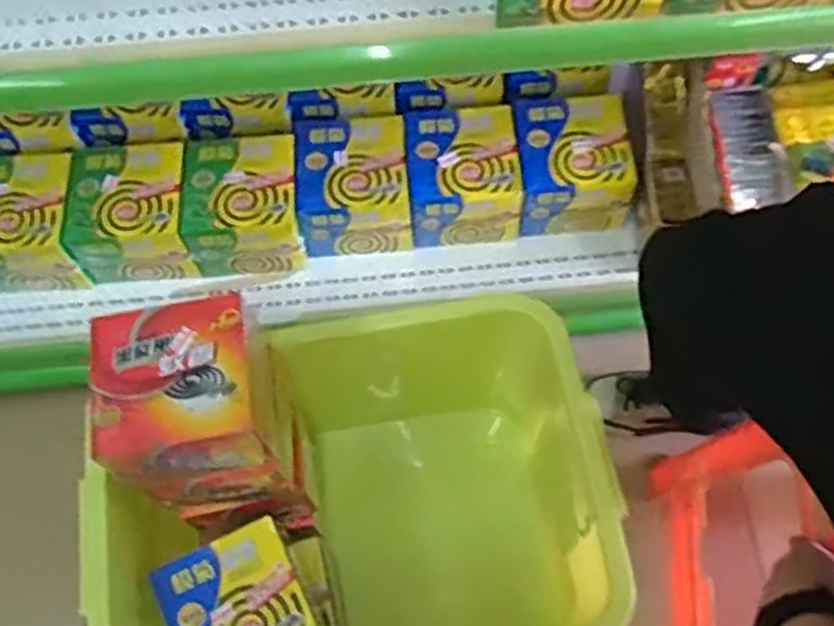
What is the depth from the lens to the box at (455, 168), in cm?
98.2
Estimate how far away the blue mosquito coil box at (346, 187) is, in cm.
97.7
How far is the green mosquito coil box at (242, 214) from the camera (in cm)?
96.9
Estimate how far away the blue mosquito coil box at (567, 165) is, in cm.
99.0
